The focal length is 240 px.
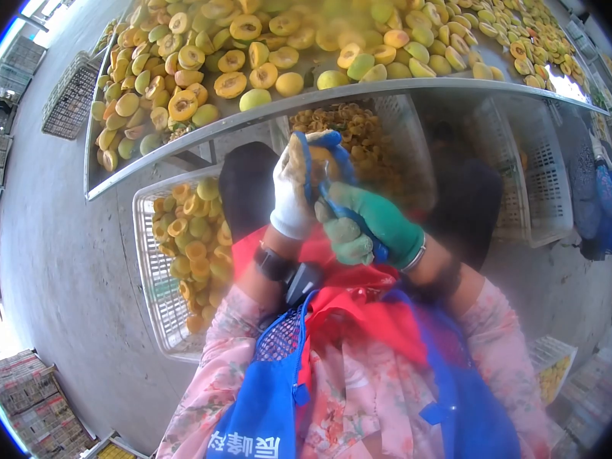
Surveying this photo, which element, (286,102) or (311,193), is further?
(286,102)

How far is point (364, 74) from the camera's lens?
13.48 inches

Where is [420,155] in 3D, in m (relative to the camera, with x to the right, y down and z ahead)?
(0.283, -0.182, 0.511)

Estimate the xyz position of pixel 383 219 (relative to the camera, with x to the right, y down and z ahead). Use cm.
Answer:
(8.7, -1.1, 25.3)

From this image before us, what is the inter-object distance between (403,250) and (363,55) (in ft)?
1.13

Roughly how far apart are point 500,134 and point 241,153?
77.9cm

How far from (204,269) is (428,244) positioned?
0.59 m

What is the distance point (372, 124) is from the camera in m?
0.71

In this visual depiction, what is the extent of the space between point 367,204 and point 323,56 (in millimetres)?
378

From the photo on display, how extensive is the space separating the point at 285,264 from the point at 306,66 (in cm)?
40.8

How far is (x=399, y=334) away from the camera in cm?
20.3

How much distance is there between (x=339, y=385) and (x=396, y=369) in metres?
0.06

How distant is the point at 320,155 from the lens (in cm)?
27.8

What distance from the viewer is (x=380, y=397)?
5.82 inches

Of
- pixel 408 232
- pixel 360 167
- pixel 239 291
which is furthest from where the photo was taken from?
pixel 360 167

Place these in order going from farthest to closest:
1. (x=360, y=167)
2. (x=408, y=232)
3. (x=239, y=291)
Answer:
1. (x=360, y=167)
2. (x=239, y=291)
3. (x=408, y=232)

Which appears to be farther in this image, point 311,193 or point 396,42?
point 396,42

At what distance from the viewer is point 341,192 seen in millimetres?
262

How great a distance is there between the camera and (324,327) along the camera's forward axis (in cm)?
23.9

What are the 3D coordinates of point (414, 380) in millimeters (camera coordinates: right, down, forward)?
(96, 133, 159)

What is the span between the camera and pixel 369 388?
157 millimetres

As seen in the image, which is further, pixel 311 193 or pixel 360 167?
pixel 360 167

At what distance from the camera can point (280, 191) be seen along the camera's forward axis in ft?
0.96
